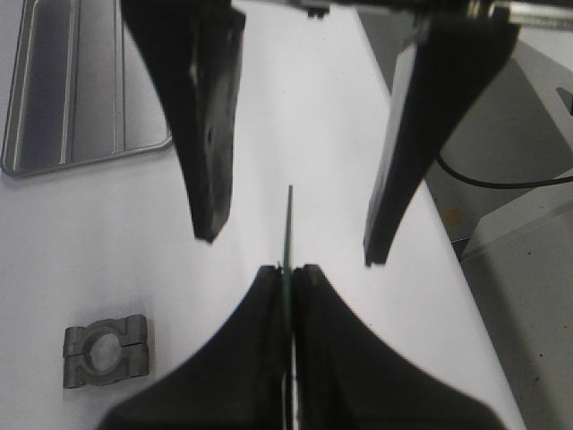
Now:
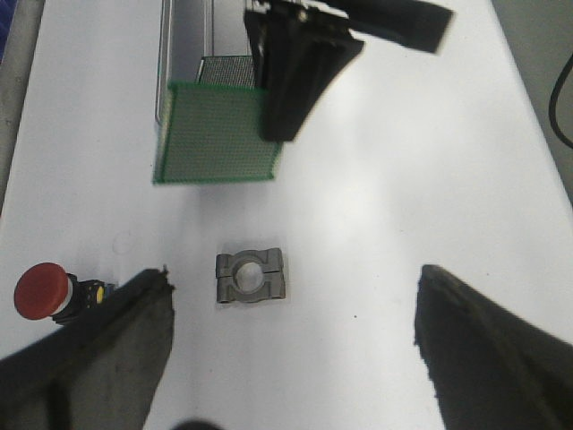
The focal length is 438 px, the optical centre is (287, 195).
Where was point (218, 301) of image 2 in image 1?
[66, 387]
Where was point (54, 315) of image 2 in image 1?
out of view
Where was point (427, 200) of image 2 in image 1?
[309, 244]
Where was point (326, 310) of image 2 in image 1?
hidden
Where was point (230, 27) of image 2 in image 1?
[95, 60]
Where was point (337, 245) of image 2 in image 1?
[211, 304]
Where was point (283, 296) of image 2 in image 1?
[145, 373]
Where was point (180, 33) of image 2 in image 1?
[36, 67]
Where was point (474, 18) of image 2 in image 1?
[351, 53]
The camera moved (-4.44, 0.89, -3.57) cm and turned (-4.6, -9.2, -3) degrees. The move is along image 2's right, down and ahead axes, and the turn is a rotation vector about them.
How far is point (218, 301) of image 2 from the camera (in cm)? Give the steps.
Same point in image 1: (66, 387)
Lens distortion: small
Corrected for the turn = (66, 387) rotated by (4.6, 9.2, 3) degrees = (145, 327)
Disparity in x = 145 - 218 = -73 px
Pixels from centre = 145 - 287 = -142 px
Depth = (focal length × move right - pixels from centre × move ahead) / disparity = (438 × (-4.44) - (-142) × (-3.57)) / (-73) = (-1944.72 - 506.94) / (-73) = -2451.66 / (-73) = 33.6 cm
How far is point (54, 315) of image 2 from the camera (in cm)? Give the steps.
Same point in image 1: out of view, so can't triangulate
Estimated depth ≈ 30.9 cm
